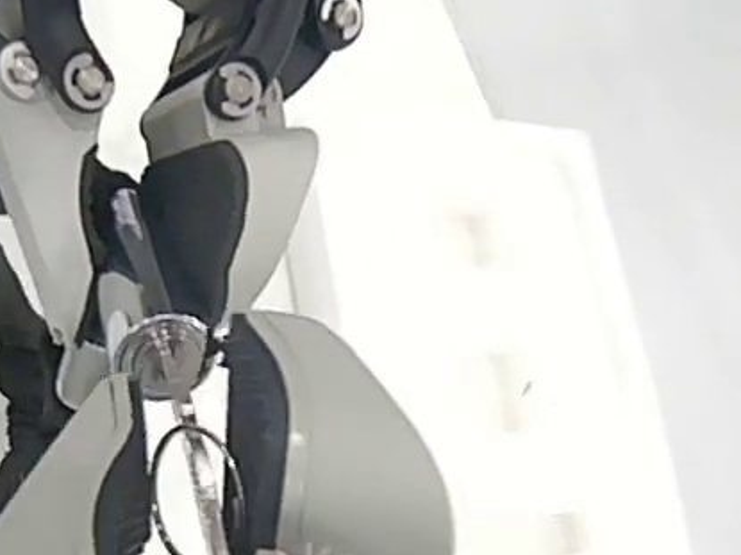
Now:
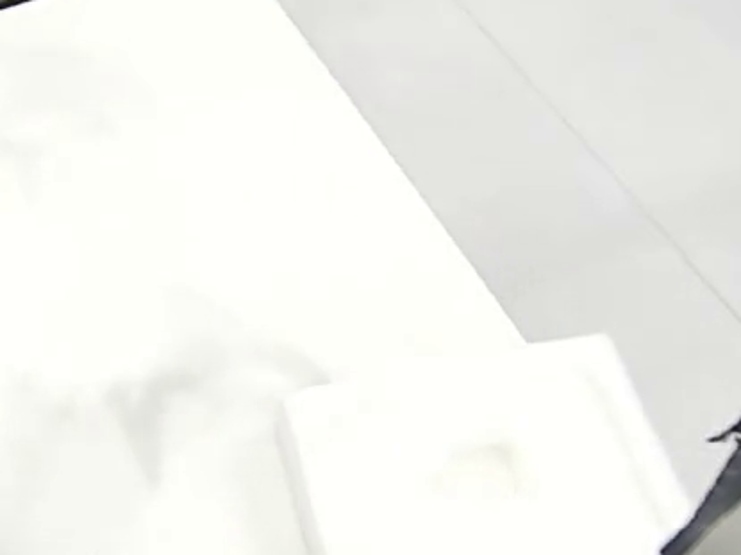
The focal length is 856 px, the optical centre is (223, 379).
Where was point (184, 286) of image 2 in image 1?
out of view
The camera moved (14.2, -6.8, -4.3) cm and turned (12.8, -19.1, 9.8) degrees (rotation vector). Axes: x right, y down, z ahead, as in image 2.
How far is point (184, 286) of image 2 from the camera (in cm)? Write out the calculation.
Match in image 1: out of view, so can't triangulate
Depth ≈ 57.3 cm
